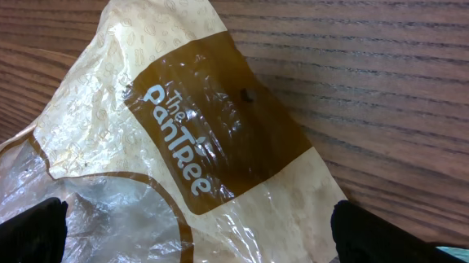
whats the distance gripper tips -> the crinkled snack bag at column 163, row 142
Answer: 1.7 inches
